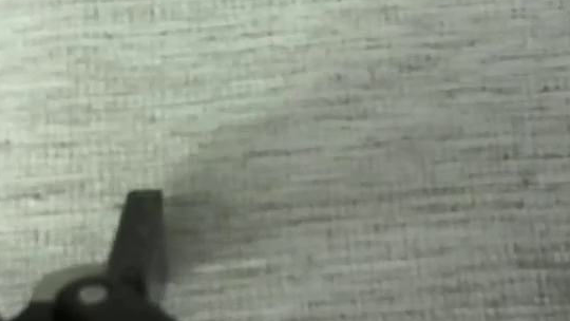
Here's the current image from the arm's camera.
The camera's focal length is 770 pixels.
Distance between point [151, 194] and point [114, 277] please
a) 5.4 cm
b) 3.0 cm
b)
Distance between point [173, 223] and point [565, 225] please
a) 8.3 cm
b) 18.1 cm
a)
Of point [114, 277] and point [151, 194], which is a longer way from the camera?
a) point [151, 194]
b) point [114, 277]
a)
Point [565, 225] is less than 41 cm from camera, true?
a) Yes
b) No
a)
How far from the camera would you say point [173, 223] is?
a) 27.9 cm
b) 16.4 cm
b)
